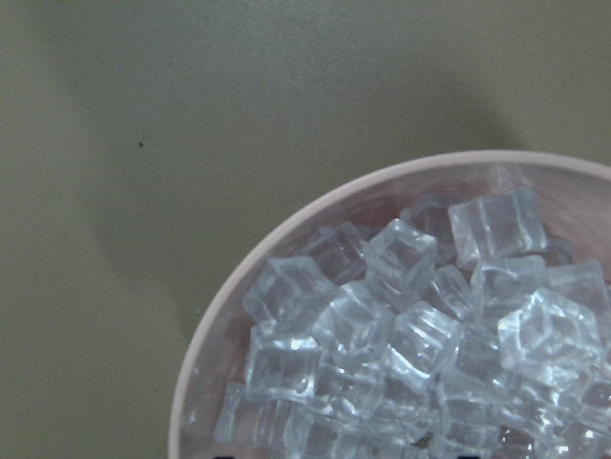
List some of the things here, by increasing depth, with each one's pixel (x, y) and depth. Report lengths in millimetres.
1. clear plastic cube: [282, 281], 159 mm
2. clear plastic cube: [552, 338], 159 mm
3. clear plastic cube: [583, 283], 160 mm
4. clear plastic cube: [499, 287], 161 mm
5. clear plastic cube: [483, 228], 163 mm
6. clear plastic cube: [473, 365], 165 mm
7. clear plastic cube: [355, 327], 165 mm
8. clear plastic cube: [287, 368], 165 mm
9. pink bowl: [574, 195], 166 mm
10. clear plastic cube: [424, 337], 166 mm
11. clear plastic cube: [401, 257], 167 mm
12. clear plastic cube: [351, 395], 167 mm
13. clear plastic cube: [448, 292], 167 mm
14. clear plastic cube: [338, 251], 167 mm
15. clear plastic cube: [469, 427], 169 mm
16. clear plastic cube: [306, 435], 171 mm
17. clear plastic cube: [241, 421], 172 mm

